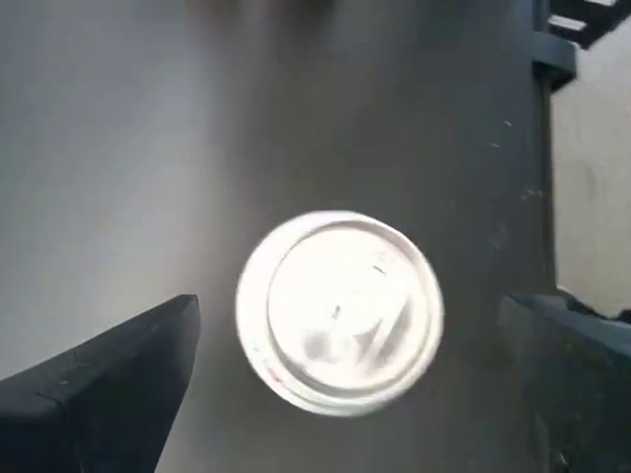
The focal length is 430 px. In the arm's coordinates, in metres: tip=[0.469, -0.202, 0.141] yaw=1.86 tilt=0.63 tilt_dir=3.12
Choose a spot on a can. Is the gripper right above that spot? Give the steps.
Can: at (341, 314)
Spot straight below the gripper: (335, 319)
Error right in the image ≈ 0.002 m
Error up in the image ≈ 0.002 m
Image right, in the arm's axes = (cos(yaw), sin(yaw)) = (cos(1.86), sin(1.86)) = (-0.285, 0.958)
Image up, in the arm's axes = (-sin(yaw), cos(yaw)) = (-0.958, -0.285)
Move = error right · image right + error up · image up = 0.002 · (-0.285, 0.958) + 0.002 · (-0.958, -0.285) = (-0.002, 0.001) m
Goal = tip + move = (0.469, -0.202) + (-0.002, 0.001) = (0.467, -0.201) m
Distance to move = √((-0.002)² + 0.001²) = 0.002 m
Lined up (within 0.02 m)? 0.002 < 0.02, so yes
